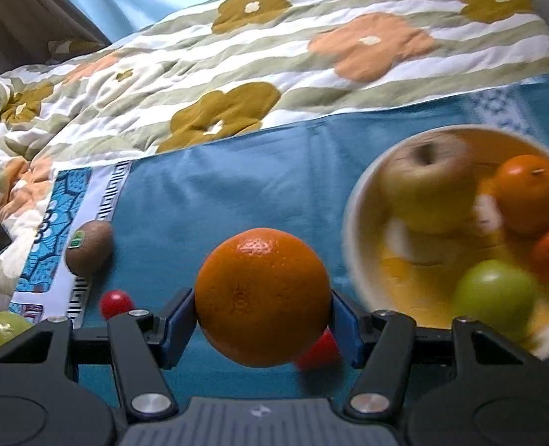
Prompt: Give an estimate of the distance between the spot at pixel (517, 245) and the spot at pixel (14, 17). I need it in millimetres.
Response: 1965 millimetres.

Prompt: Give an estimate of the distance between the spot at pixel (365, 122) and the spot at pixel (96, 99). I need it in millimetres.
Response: 929 millimetres.

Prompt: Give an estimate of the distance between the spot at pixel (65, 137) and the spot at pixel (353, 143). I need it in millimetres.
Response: 935 millimetres.

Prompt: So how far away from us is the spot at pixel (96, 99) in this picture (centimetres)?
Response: 99.2 centimetres.

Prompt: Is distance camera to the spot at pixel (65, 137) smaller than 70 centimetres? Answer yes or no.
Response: No.

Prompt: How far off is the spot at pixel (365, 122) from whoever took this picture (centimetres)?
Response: 36.5 centimetres.

